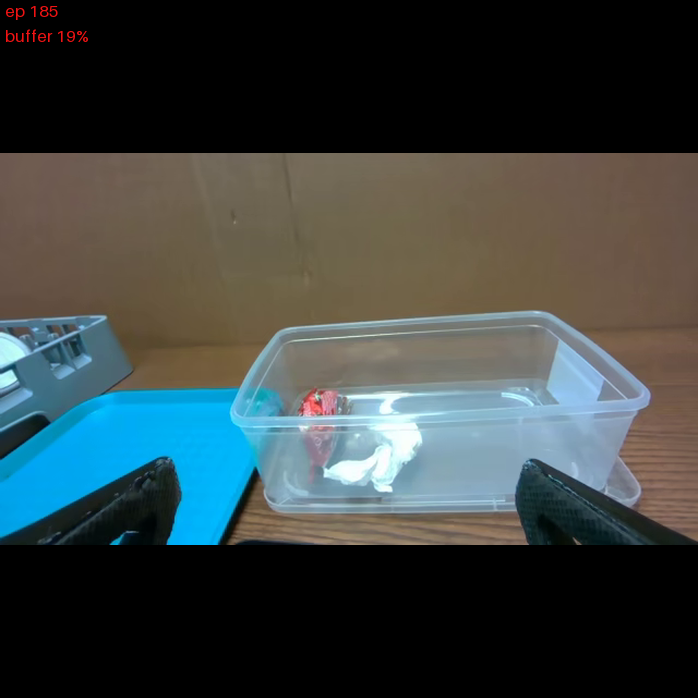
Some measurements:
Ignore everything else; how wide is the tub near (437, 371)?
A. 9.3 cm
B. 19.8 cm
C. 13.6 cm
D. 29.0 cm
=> D.
